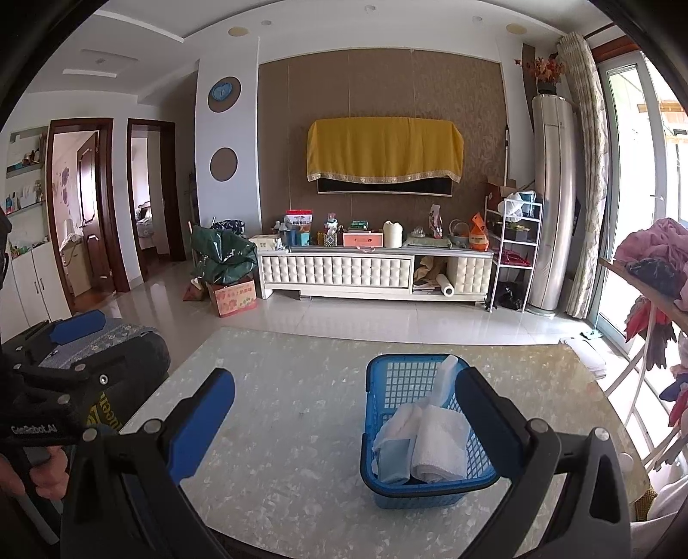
- Estimate, in the real 3D scene, the distance from the blue plastic basket at pixel x=387, y=379 to the marbled grey counter at pixel x=280, y=430. Report lengths in metres. Answer in a sentence.
- It comes to 0.18 meters.
- How much distance separates the camera from pixel x=564, y=309? Report lengths in metres. Tell me briefly.
- 1.52 meters or so.
- If I drew a straight line from pixel x=172, y=162 to the white TV cabinet at pixel x=336, y=271, how long would it be? Report lengths in metres. Tell me briefly.
- 2.87 meters
- The marbled grey counter at pixel x=280, y=430 is how far from the camera? Report lengths in metres. Answer in a sentence.
- I'd say 0.34 meters.
- How far back from the lens is the yellow cloth at pixel x=383, y=148? Report lengths in metres. Answer in a sentence.
- I'd say 1.65 meters.
- Estimate how far pixel x=307, y=198 lies from the yellow cloth at pixel x=383, y=148 in the physical scene. Report lengths in metres. Tell me briefly.
- Approximately 0.68 meters.
- Check: the blue plastic basket at pixel x=387, y=379 nearer than 0.3 meters to camera?
- Nope.
